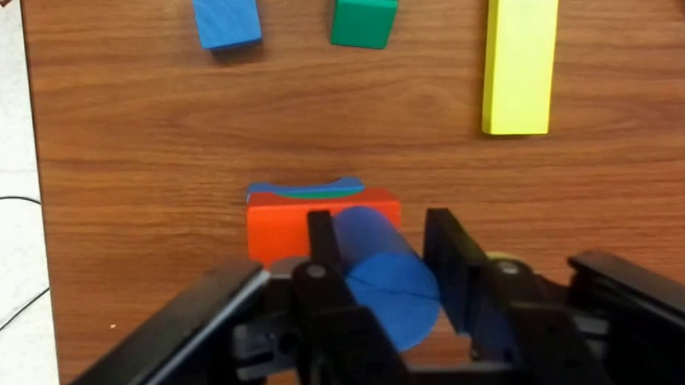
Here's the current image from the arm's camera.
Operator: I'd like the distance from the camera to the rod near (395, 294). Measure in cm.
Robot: Estimated at 15.2 centimetres.
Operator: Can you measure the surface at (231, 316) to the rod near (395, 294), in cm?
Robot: It's about 5.8 centimetres.
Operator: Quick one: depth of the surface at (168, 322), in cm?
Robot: Maybe 10.4 centimetres.
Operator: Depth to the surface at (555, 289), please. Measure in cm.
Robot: I'd estimate 13.5 centimetres.
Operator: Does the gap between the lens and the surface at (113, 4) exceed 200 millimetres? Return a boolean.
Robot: true
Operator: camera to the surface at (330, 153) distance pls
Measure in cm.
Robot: Around 29.0 centimetres.
